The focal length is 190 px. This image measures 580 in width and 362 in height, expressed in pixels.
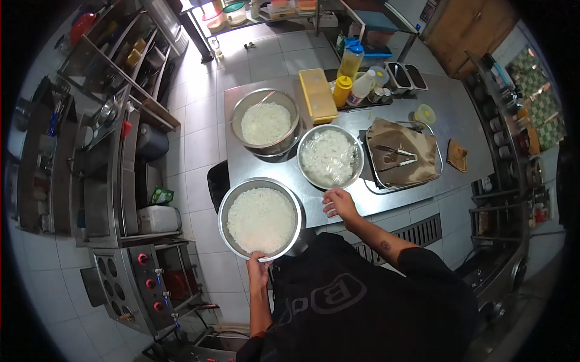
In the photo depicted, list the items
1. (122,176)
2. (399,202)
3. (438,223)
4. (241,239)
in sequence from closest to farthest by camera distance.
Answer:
1. (241,239)
2. (399,202)
3. (122,176)
4. (438,223)

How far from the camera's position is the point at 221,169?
104.4cm

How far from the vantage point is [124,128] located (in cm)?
89.2

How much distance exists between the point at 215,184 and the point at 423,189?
44.29 inches

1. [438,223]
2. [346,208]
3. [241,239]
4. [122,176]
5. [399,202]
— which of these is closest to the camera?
[346,208]

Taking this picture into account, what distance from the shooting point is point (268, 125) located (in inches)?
25.44

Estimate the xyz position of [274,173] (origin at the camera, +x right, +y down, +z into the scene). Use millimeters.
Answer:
(-56, -35, 725)

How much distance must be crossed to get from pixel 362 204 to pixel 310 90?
534mm

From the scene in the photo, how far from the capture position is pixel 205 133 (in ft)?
5.49

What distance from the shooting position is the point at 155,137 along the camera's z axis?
4.806 feet

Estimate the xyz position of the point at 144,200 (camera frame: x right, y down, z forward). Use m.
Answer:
(-1.268, 0.160, 1.259)

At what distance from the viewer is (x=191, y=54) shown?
192.9 cm

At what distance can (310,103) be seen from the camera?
26.54 inches

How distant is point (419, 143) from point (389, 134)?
0.17 metres

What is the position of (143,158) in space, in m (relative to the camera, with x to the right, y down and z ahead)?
(-1.390, -0.228, 1.352)

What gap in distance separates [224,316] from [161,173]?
158.9cm

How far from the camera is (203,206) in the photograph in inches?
61.32

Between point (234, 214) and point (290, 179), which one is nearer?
point (234, 214)

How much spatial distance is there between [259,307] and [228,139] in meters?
0.65

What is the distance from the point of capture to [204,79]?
5.776ft

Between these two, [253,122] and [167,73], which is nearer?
[253,122]

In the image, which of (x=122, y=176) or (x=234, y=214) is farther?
(x=122, y=176)

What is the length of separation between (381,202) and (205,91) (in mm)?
1992
